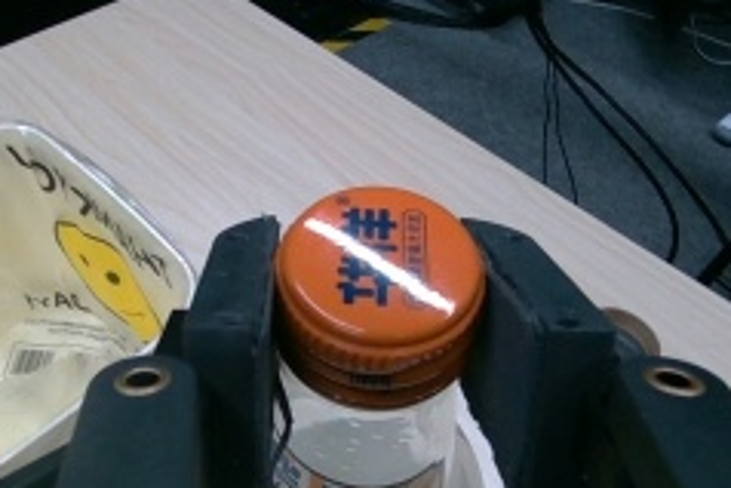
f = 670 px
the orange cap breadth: 1 inch
